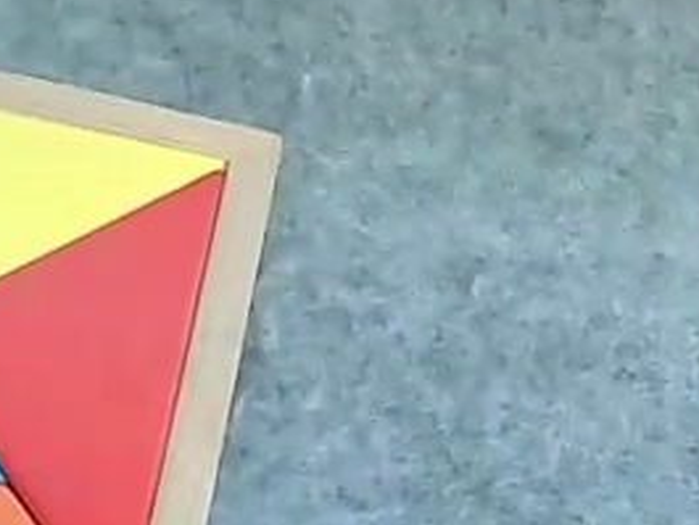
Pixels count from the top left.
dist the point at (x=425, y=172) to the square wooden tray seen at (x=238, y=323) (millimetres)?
They're about 61 mm apart.
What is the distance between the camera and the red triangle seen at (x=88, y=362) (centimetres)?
The red triangle seen at (x=88, y=362) sits about 21.3 cm away.
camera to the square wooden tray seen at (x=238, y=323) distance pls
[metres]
Somewhere near 0.224 m.
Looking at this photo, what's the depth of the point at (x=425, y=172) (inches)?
Approximately 10.3 in.
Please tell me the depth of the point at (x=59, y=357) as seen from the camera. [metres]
Its depth is about 0.212 m.
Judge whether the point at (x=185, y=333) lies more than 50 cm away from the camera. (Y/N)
N.
